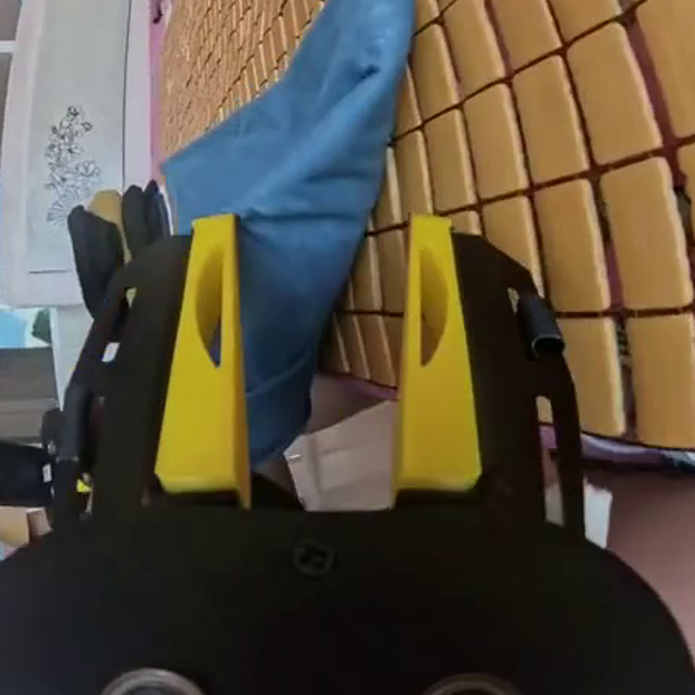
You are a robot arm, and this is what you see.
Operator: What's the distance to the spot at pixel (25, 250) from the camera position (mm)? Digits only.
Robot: 1241
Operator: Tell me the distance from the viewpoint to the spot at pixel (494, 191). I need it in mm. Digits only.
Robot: 147
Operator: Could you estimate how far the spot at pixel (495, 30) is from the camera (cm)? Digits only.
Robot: 12.4
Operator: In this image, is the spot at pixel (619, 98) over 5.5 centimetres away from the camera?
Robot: yep
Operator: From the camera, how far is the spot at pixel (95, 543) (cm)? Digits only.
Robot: 5.2
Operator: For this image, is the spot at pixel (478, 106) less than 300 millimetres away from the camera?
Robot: yep
